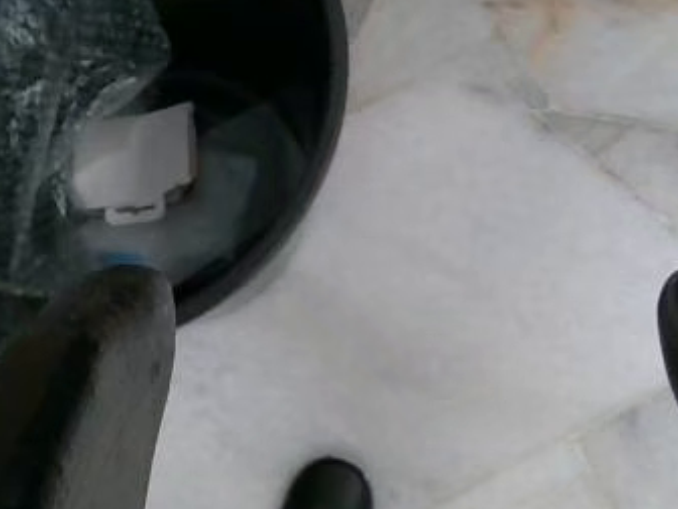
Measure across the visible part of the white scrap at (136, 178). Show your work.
Actual span ~ 8.3 cm
Opposite edges: (126, 116), (144, 221)
Apparent span = sqrt((144 - 126)**2 + (221 - 116)**2) = 107 px
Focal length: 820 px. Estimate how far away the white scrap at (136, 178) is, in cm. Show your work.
Depth = focal length * actual span / apparent span = 820 * 8.3 / 107 = 63.6 cm
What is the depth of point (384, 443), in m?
0.631
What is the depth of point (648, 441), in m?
0.620
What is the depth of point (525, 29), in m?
0.664
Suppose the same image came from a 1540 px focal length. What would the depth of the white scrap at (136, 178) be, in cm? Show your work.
Depth = focal length * actual span / apparent span = 1540 * 8.3 / 107 = 119.5 cm
